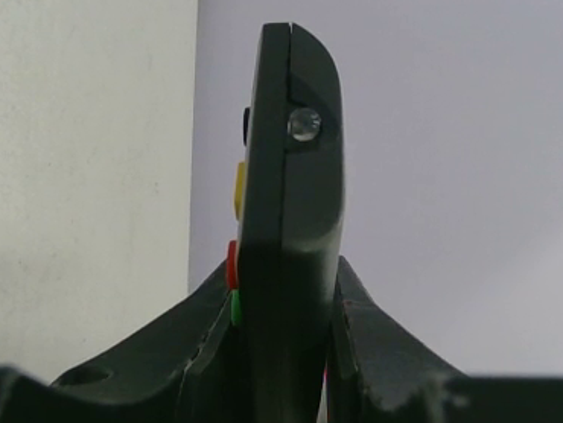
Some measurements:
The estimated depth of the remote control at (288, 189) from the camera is 8.3 centimeters.
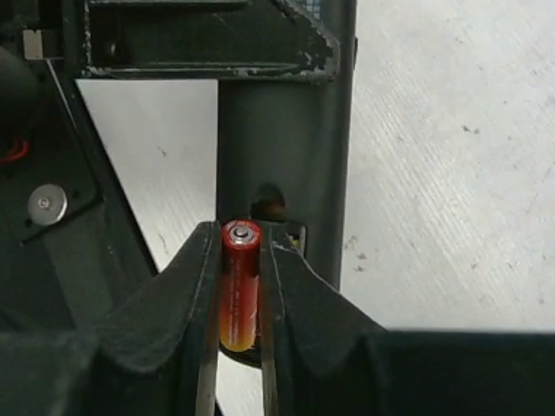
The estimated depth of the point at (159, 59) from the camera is 18.5 centimeters.
